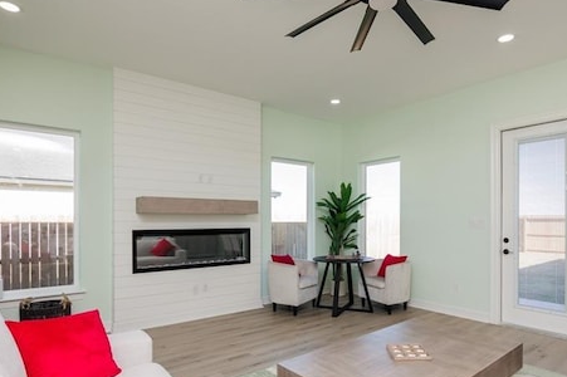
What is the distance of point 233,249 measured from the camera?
5.00 metres

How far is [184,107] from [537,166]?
13.9 feet

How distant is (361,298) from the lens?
5248mm

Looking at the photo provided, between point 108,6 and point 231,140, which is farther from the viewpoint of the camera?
point 231,140

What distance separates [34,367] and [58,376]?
0.35ft

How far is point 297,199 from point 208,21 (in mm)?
3175

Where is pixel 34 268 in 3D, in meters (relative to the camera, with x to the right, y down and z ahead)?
(-2.55, 0.84, 3.88)

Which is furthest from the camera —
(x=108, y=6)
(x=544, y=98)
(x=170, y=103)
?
(x=170, y=103)

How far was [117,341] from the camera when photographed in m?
2.08

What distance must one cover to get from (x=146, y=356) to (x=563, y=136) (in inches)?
173

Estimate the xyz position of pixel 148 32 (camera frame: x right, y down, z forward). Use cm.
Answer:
(-118, -138, 346)

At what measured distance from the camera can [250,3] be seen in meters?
2.93

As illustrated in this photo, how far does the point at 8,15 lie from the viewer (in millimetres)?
3291

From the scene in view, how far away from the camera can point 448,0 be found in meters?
2.12

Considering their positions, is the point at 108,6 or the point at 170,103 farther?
the point at 170,103

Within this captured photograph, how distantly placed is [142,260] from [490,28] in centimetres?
433

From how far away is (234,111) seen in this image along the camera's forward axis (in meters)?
5.11

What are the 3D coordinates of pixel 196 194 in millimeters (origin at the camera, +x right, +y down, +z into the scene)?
(-1097, 92, 4749)

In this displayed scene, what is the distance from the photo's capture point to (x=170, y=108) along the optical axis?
4.62 meters

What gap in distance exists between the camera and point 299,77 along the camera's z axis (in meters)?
4.34

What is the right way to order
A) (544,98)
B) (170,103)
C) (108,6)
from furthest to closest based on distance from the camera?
(170,103), (544,98), (108,6)

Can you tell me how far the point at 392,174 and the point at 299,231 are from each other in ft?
5.73

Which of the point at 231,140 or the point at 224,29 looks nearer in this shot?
the point at 224,29
